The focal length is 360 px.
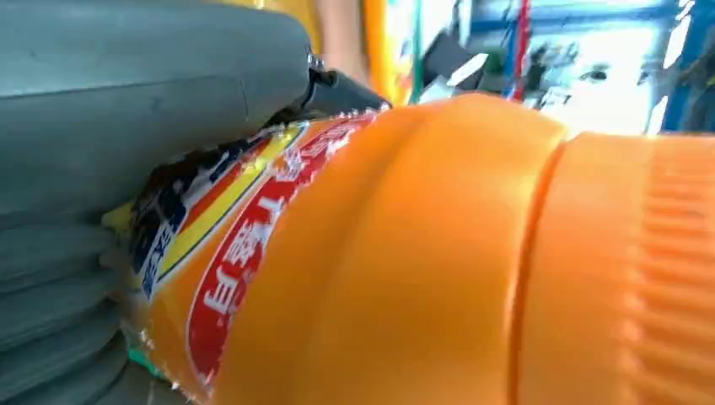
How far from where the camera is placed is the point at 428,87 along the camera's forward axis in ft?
3.037

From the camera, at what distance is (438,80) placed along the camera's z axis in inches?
34.91

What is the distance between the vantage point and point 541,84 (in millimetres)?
3735

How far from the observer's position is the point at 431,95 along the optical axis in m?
0.947

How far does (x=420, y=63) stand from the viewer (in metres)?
0.859
